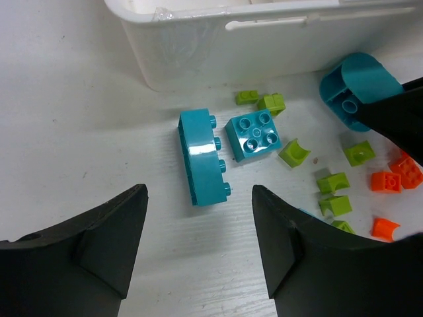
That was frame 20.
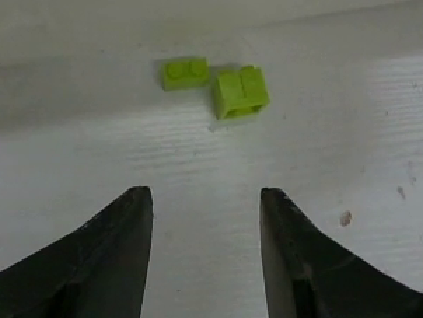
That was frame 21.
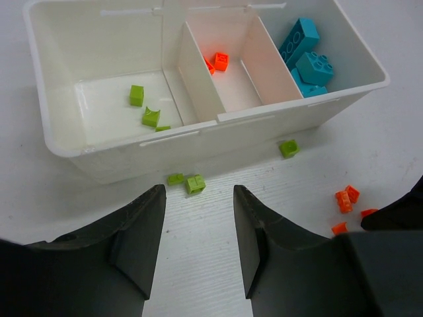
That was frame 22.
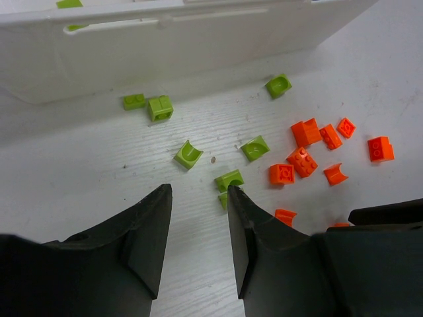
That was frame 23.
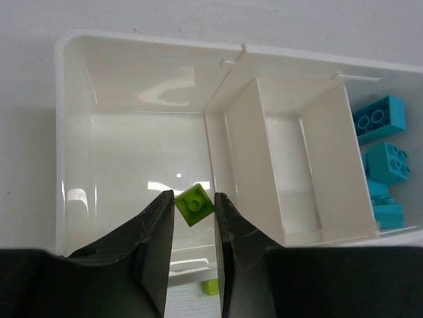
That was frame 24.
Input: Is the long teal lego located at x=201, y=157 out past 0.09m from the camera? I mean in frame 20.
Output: yes
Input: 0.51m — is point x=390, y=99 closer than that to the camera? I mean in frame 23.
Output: yes
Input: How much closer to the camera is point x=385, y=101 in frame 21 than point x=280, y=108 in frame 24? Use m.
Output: 0.079m
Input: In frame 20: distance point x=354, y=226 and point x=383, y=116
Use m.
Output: 0.091m
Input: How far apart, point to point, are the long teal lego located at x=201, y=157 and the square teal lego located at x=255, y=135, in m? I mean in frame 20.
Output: 0.047m
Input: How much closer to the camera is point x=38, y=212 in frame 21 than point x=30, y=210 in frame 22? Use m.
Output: 0.042m
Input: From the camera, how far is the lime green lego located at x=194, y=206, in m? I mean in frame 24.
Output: 0.146m
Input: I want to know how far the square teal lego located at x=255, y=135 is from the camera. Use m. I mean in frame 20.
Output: 0.190m
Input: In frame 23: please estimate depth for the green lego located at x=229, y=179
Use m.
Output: 0.201m
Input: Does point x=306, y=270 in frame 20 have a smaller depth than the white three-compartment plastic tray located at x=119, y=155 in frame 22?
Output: yes
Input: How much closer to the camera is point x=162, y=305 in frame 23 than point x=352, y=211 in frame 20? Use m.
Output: 0.029m
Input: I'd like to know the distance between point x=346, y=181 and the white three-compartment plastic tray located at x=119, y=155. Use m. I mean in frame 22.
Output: 0.267m
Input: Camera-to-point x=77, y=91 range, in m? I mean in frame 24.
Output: 0.186m
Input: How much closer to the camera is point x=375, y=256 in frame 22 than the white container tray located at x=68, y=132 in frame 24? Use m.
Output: 0.121m
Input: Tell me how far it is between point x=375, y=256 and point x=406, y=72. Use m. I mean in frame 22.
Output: 0.526m
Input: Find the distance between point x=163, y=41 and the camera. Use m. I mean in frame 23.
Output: 0.158m
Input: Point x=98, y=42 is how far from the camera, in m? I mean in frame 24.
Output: 0.170m
